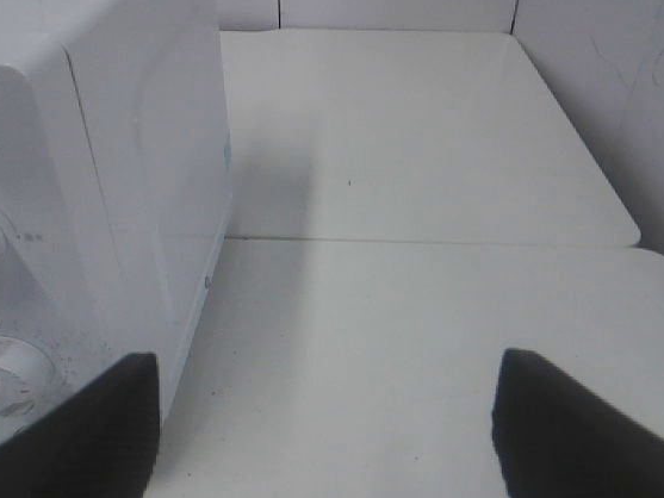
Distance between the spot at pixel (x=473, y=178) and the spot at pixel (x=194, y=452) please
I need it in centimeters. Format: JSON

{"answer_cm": 40.6}

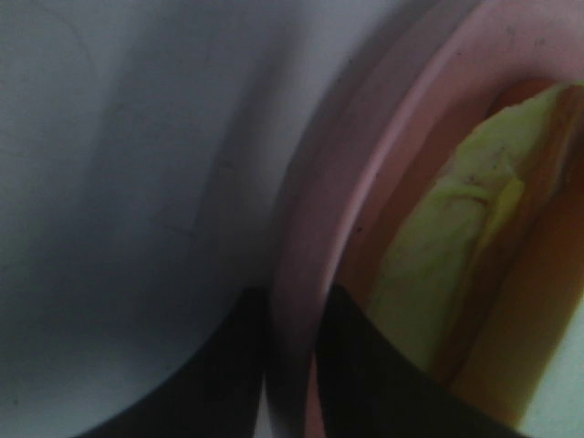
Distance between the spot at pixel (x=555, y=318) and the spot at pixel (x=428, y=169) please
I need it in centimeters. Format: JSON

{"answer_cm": 5.1}

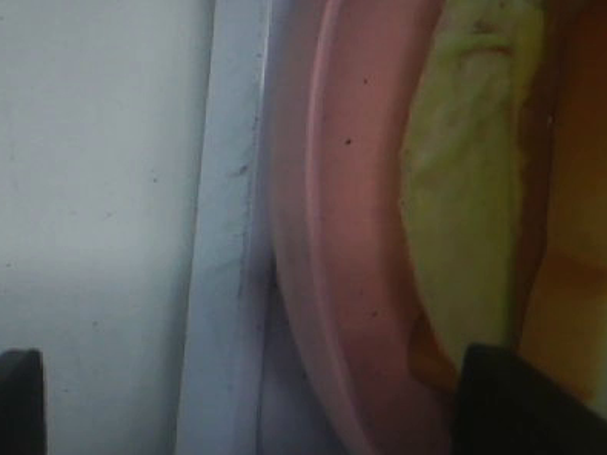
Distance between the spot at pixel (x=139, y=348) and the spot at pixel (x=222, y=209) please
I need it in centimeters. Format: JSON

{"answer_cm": 5.6}

